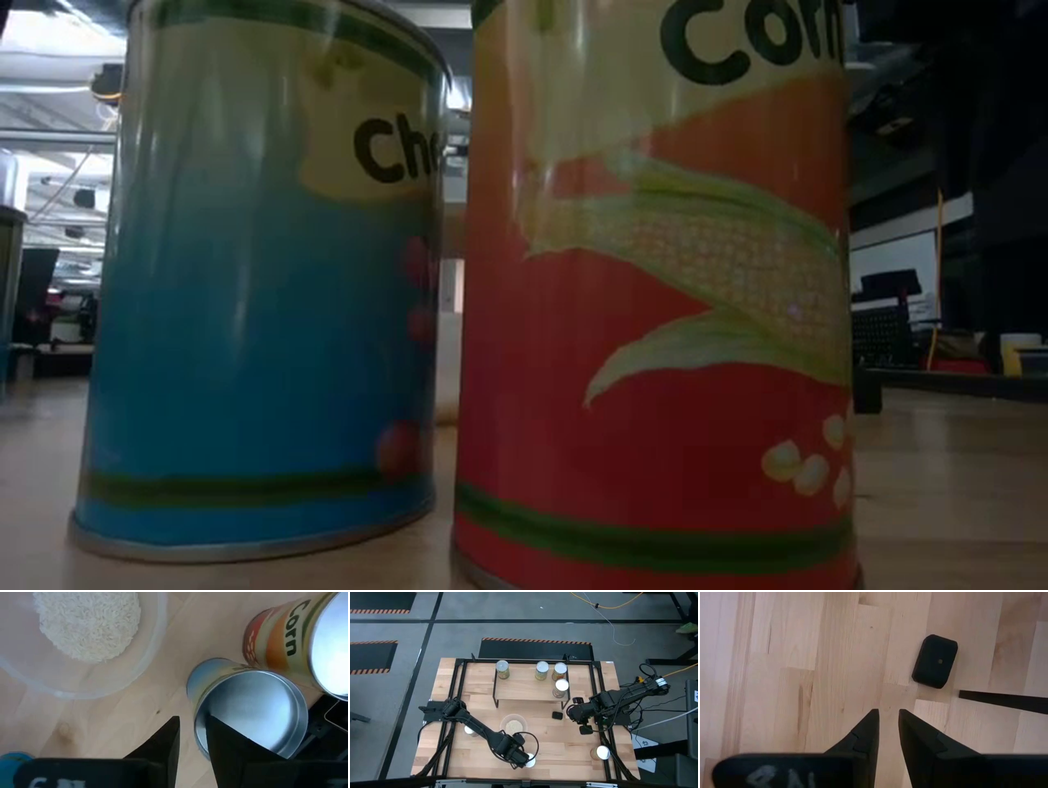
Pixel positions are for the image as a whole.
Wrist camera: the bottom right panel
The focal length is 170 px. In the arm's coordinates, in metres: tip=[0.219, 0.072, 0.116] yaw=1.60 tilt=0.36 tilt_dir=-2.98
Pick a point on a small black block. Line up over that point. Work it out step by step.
Small black block: pixel (934, 661)
Spot straight below the gripper: (885, 703)
Gap right in the picture ≈ 0.059 m
Gap up in the picture ≈ 0.053 m
Picture right, in the arm's axes = (cos(yaw), sin(yaw)) = (cos(1.60), sin(1.60)) = (-0.029, 1.000)
Picture up, in the arm's axes = (-sin(yaw), cos(yaw)) = (-1.000, -0.029)
Move = gap right × picture right + gap up × picture up = 0.059 × (-0.029, 1.000) + 0.053 × (-1.000, -0.029) = (-0.055, 0.057) m
Target = tip + move = (0.219, 0.072) + (-0.055, 0.057) = (0.164, 0.129) m
Length of the move = √((-0.055)² + 0.057²) = 0.079 m
Lined up before the move (within 0.02 m)? 0.079 ≥ 0.02, so no
